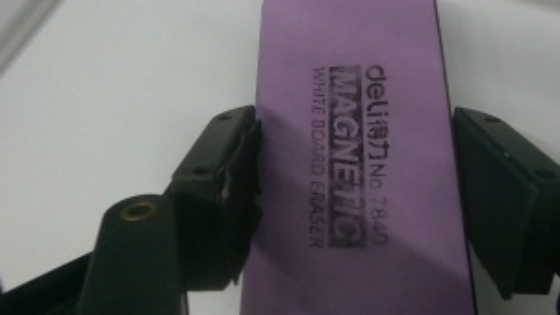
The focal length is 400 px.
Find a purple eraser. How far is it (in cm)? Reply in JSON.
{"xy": [358, 265], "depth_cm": 7.7}
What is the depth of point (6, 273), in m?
0.140
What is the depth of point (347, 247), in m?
0.079
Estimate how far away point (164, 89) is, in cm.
15.5
